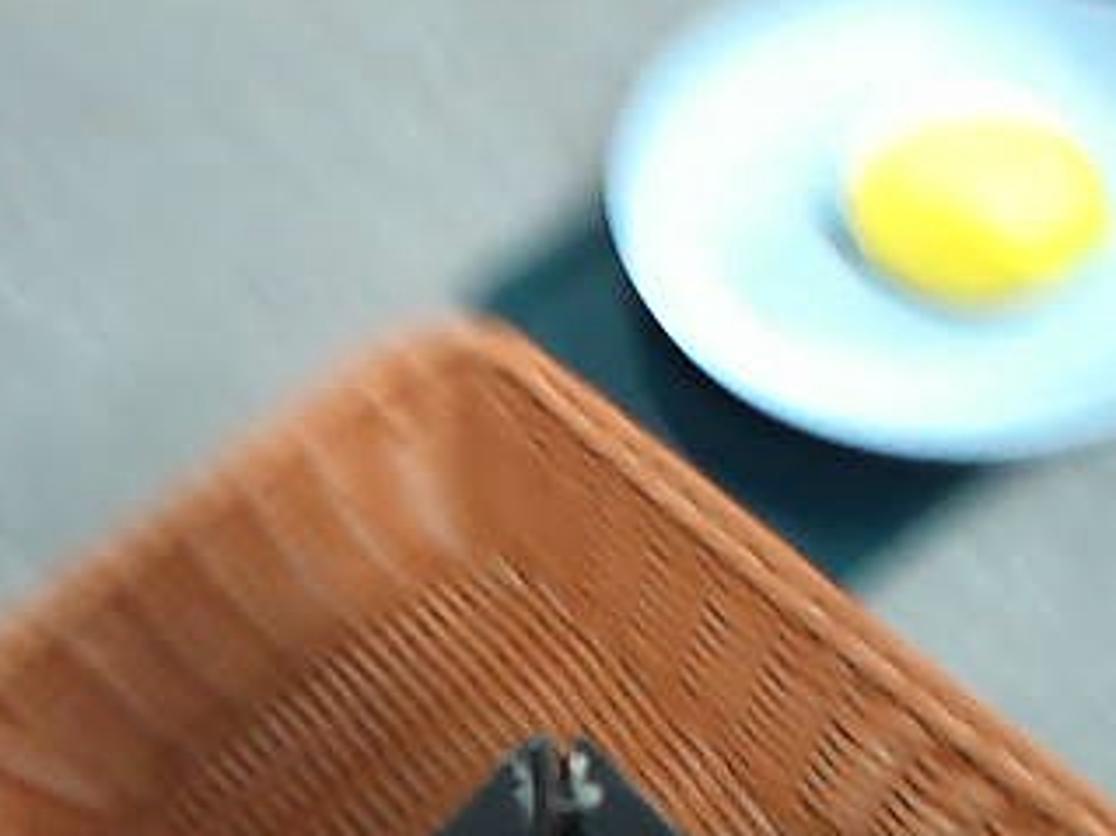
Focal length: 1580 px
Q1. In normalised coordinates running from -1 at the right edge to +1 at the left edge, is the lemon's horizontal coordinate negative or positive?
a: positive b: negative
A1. b

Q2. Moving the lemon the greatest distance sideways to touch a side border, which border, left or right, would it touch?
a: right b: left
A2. b

